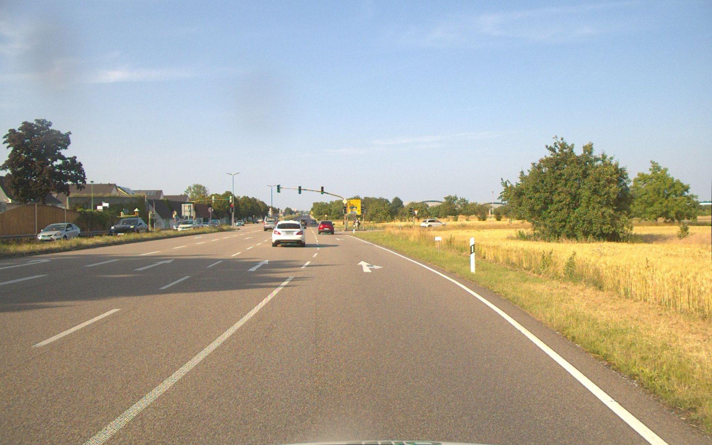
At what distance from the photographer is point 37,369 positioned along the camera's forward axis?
19.8 feet

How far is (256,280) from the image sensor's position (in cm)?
1506

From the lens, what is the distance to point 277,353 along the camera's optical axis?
6.90 meters

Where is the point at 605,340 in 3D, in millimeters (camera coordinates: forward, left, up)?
(7763, -3162, -1510)

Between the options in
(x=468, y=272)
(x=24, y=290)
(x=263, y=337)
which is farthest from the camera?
(x=468, y=272)

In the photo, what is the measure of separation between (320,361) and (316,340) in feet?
4.04

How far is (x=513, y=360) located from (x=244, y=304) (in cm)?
554

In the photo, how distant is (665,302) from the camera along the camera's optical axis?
11.6 meters

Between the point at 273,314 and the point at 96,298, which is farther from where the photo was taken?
the point at 96,298

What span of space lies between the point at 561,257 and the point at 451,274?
3282 mm

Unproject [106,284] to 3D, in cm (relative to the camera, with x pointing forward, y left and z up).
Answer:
(1385, 591, -144)

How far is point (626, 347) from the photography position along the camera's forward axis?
7.64m

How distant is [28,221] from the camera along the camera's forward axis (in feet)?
160

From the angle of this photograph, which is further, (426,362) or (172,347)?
(172,347)

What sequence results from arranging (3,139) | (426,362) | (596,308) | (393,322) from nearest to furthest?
(426,362) < (393,322) < (596,308) < (3,139)

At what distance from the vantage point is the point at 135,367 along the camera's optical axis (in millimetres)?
6131

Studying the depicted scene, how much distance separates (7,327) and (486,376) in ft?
21.3

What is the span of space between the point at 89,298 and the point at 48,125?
195 ft

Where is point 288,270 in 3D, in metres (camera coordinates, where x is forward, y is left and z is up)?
(18.28, 2.23, -1.50)

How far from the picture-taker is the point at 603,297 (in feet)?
41.5

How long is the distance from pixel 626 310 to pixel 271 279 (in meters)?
8.55

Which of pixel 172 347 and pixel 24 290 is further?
pixel 24 290

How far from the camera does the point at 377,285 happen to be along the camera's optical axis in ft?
47.0
